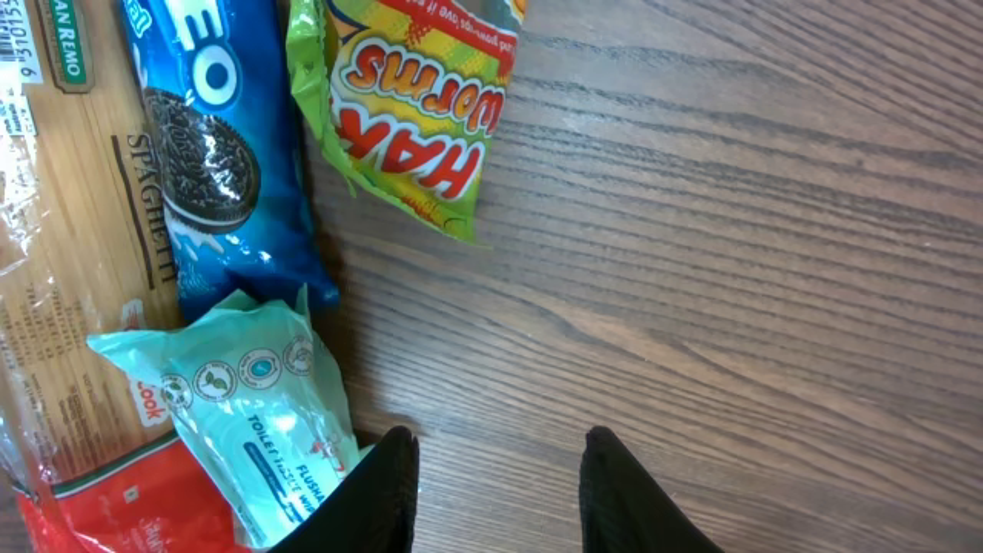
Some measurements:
What is the depth gap between the gripper fingertips and the teal wipes pack at column 243, row 370, along the approach direction only in cm? Number only. -> 7.0
lateral offset of the teal wipes pack at column 243, row 370 from the gripper fingers in cm? Number only. Positive means right. -> -8.6
Determine how far the end effector tips are from the Oreo pack at column 206, row 43. [cm] Number only. -> 14.7
